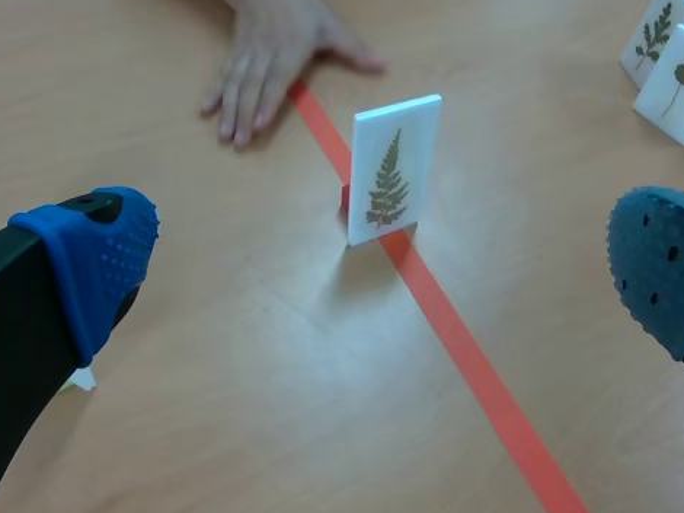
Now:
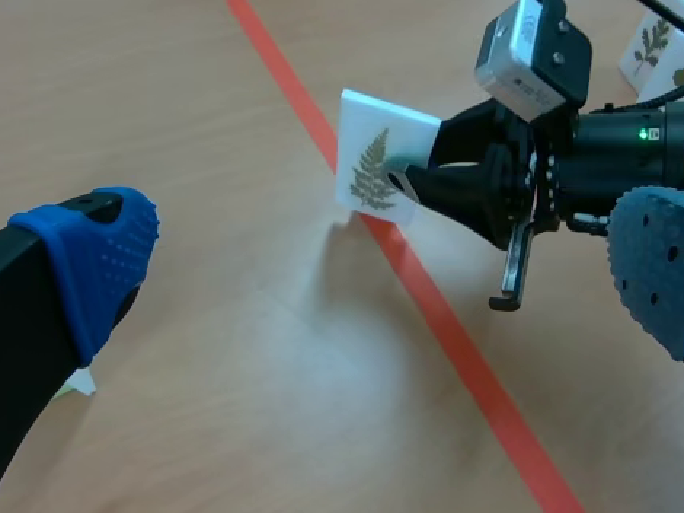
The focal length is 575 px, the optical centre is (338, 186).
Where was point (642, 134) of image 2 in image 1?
moved
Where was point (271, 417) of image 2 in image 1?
[272, 414]
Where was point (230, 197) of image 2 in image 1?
[231, 194]
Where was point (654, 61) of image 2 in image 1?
[655, 56]
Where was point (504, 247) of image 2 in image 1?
moved
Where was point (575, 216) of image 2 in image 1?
moved
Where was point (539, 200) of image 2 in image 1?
moved
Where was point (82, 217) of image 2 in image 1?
on the gripper
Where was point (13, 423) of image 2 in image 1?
on the gripper
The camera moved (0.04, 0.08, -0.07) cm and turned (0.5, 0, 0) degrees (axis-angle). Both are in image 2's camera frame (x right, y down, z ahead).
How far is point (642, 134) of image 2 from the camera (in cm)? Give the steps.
Match in image 1: it moved, so can't triangulate
Estimated depth ≈ 26.1 cm
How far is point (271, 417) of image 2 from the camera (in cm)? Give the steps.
Match in image 1: (272, 414)
Lens distortion: small
Without the rotation = (272, 414) rotated by (-0.5, 0, 0) degrees = (272, 420)
Shift in y = 420 − 417 = 3 px, too small to triangulate
Estimated depth ≈ 32.0 cm
